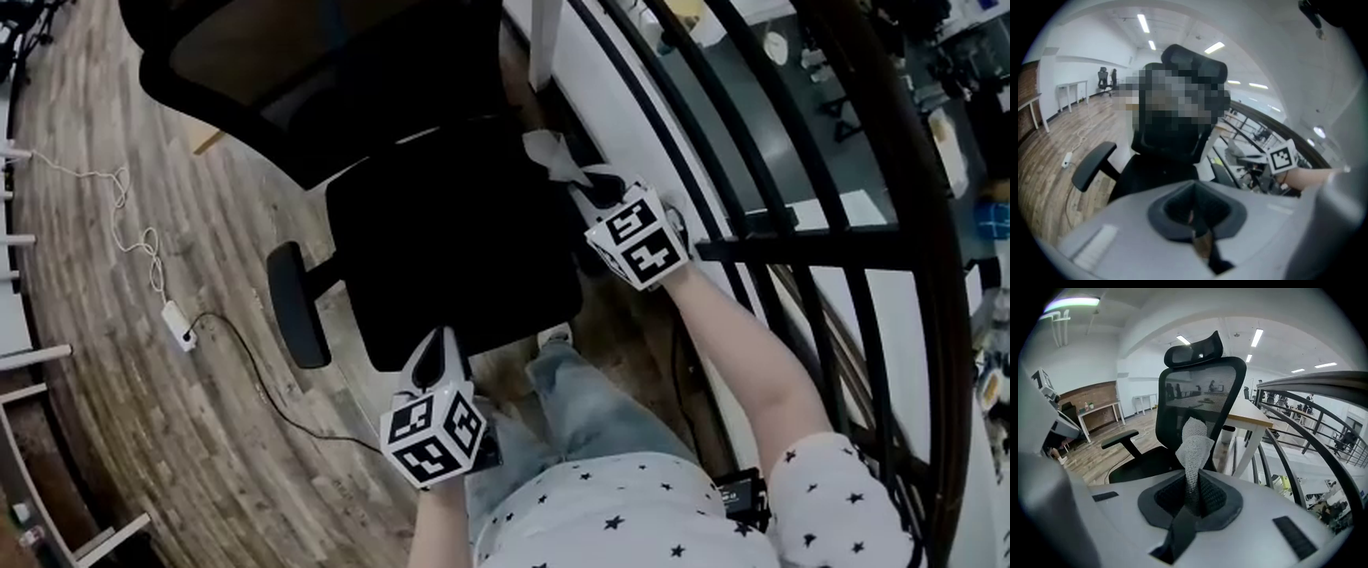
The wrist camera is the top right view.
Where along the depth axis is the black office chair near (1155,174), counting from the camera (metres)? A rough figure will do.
0.44 metres.
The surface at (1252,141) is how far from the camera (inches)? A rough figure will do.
22 inches.
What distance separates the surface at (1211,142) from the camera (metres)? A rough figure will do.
0.79 metres.
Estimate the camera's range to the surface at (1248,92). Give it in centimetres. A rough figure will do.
423 centimetres.
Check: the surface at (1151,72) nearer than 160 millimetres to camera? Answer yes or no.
No.
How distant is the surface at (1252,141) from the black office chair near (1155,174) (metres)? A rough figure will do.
0.72 metres.
